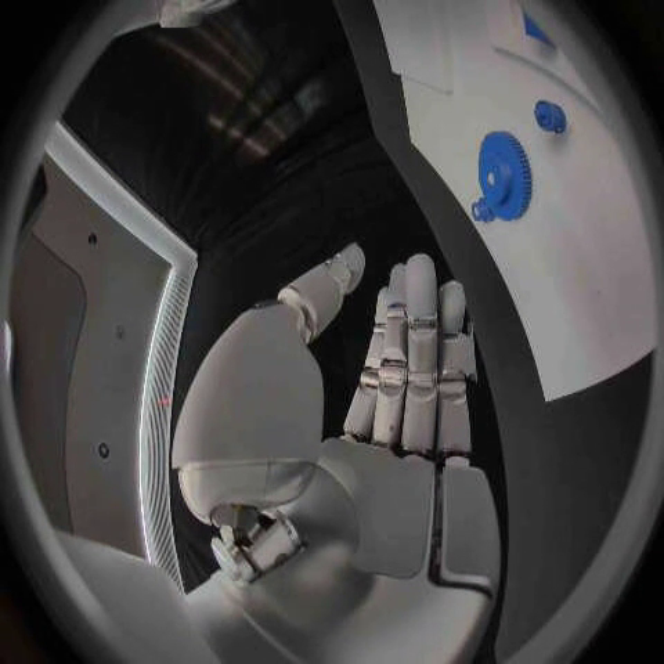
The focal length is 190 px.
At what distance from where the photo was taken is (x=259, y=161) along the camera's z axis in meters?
1.001

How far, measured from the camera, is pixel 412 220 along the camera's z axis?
2.361 ft

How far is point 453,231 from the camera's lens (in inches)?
10.53

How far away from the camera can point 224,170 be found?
3.181ft

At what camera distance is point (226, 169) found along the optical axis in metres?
0.965

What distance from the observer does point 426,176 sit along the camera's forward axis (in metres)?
0.286

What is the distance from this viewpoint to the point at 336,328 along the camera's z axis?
747mm

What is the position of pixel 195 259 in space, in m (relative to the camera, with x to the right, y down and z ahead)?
(-1.296, -0.538, 1.416)

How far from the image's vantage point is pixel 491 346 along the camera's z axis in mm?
228

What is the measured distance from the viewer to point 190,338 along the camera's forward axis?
121.8 cm

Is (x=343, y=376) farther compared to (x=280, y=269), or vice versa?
(x=280, y=269)

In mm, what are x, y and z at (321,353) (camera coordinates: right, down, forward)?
(-54, 71, 755)

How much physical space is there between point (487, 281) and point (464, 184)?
0.348 feet

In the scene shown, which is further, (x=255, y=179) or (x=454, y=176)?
(x=255, y=179)

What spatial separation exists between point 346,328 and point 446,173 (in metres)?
0.569

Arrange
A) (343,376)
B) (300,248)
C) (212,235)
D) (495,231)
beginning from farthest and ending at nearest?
(212,235), (300,248), (343,376), (495,231)

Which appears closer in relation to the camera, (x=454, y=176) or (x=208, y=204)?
(x=454, y=176)

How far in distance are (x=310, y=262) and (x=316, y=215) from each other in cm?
24.7

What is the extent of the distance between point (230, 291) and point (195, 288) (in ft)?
1.917

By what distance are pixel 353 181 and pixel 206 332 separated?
1.211m

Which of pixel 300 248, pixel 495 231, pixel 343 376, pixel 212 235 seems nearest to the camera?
pixel 495 231

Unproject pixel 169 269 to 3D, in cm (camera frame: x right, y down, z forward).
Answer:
(-138.1, -41.7, 117.0)

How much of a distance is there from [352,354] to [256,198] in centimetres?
121.9
